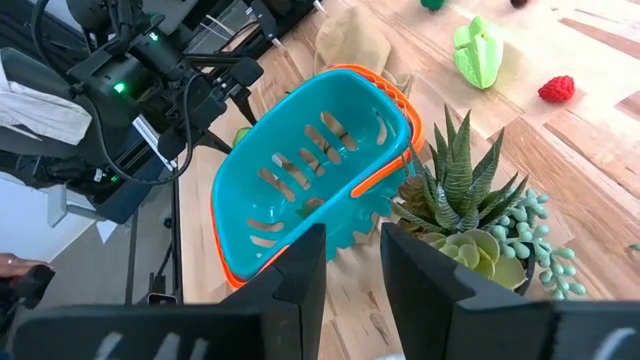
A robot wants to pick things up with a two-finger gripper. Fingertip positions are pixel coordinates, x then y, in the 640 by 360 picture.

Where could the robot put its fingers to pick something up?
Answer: [[534, 91], [580, 97]]

